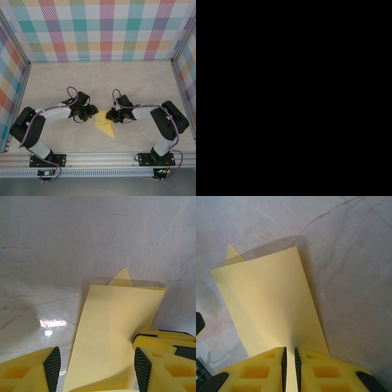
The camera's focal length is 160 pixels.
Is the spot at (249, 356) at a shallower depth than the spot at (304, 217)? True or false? false
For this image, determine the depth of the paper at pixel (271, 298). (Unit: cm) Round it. approx. 9 centimetres
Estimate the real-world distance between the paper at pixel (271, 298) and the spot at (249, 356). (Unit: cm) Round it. approx. 9 centimetres
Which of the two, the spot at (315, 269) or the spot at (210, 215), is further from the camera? the spot at (210, 215)
